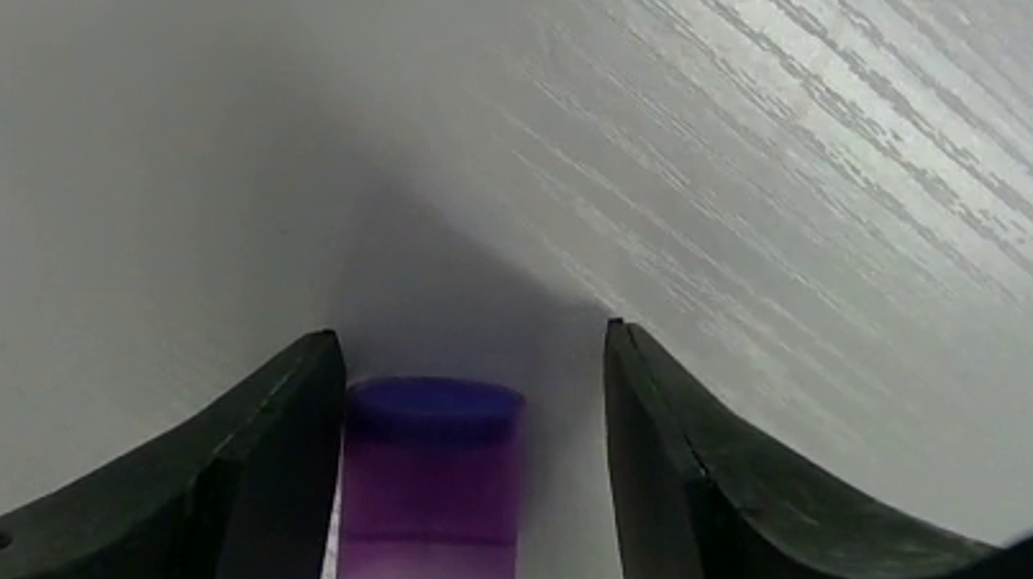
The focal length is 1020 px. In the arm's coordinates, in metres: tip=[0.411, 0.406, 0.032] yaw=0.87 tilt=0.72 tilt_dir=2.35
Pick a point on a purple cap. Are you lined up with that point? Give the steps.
Purple cap: at (431, 441)
Going straight down, the gripper lands at: (471, 348)
Error right in the picture: about -0.006 m
Error up in the picture: about -0.009 m
Picture right, in the arm's axes = (cos(yaw), sin(yaw)) = (cos(0.87), sin(0.87)) = (0.645, 0.764)
Picture up, in the arm's axes = (-sin(yaw), cos(yaw)) = (-0.764, 0.645)
Move = error right * picture right + error up * picture up = -0.006 * (0.645, 0.764) + (-0.009) * (-0.764, 0.645) = (0.003, -0.010) m
Goal = tip + move = (0.411, 0.406) + (0.003, -0.010) = (0.414, 0.396) m
Distance to move = sqrt(0.003^2 + (-0.010)^2) = 0.010 m
Lined up (within 0.02 m)? 0.010 < 0.02, so yes
